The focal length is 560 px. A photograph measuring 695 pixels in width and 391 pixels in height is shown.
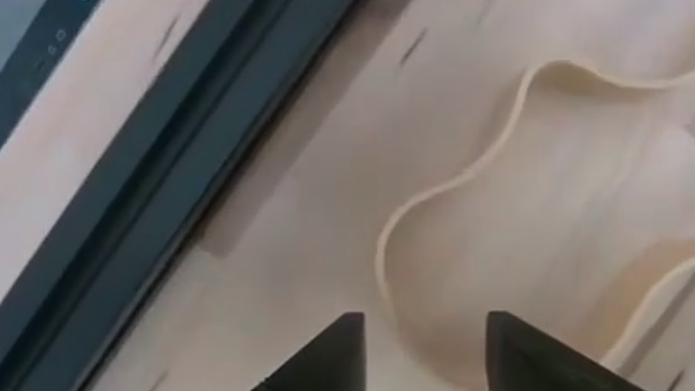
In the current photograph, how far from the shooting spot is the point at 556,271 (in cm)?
12.1

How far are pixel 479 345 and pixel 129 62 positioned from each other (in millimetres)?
97

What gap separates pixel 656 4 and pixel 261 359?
0.383 feet

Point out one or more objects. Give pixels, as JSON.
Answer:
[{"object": "tan rubber band", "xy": [584, 201]}]

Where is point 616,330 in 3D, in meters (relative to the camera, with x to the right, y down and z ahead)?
(0.061, 0.030, 0.120)

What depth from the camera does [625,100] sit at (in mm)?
120

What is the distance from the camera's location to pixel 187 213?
10.9 cm

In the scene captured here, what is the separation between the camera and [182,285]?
12.3 centimetres

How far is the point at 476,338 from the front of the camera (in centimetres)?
12.1

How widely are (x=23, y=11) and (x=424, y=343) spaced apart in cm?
108.8

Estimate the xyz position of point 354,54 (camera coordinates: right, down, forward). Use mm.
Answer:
(2, -30, 122)

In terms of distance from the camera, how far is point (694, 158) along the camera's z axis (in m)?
0.119

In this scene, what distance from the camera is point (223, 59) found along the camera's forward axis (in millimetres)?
106

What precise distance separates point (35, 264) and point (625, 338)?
0.124m

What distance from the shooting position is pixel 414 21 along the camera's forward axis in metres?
0.121
